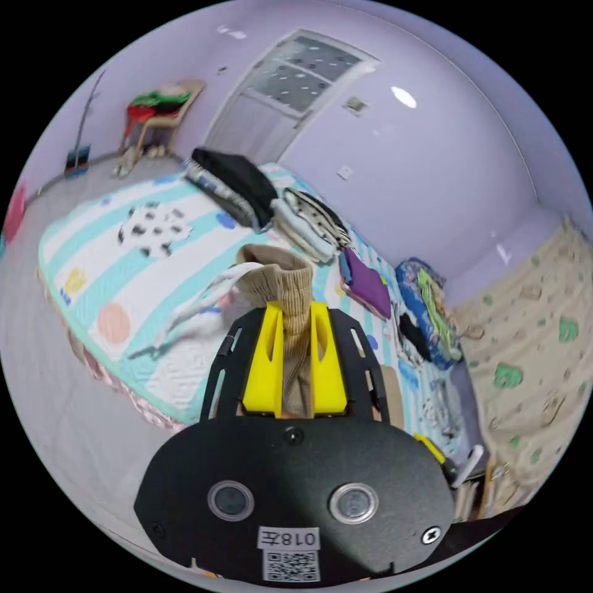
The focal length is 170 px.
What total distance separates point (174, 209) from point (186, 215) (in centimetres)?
4.4

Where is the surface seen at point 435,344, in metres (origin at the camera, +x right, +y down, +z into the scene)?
(1.023, 0.322, 1.033)

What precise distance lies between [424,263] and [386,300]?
50.40 inches

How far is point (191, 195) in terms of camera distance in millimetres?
472

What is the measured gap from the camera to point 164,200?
0.38 metres

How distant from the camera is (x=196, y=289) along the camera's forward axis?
345 mm

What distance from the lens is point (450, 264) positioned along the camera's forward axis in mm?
1574

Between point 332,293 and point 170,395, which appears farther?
point 332,293

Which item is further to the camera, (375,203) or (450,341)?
(375,203)

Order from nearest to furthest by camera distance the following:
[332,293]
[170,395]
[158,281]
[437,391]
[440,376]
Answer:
[170,395] < [158,281] < [332,293] < [437,391] < [440,376]

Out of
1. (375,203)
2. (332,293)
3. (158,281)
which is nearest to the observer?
(158,281)

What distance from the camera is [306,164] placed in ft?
4.46

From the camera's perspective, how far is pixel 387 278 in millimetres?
1428

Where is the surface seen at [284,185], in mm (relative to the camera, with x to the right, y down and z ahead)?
(-105, -883, 1148)

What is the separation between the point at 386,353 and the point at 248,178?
3.159 ft

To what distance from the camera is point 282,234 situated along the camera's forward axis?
702 mm

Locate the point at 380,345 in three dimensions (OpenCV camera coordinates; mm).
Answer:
(390, 210, 751)

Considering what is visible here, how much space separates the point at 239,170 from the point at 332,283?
611 millimetres

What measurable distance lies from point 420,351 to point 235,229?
1.13 meters

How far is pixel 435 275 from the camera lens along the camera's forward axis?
5.312ft

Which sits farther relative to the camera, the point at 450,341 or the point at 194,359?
the point at 450,341

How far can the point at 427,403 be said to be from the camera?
77.8 cm

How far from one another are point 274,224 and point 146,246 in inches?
19.80
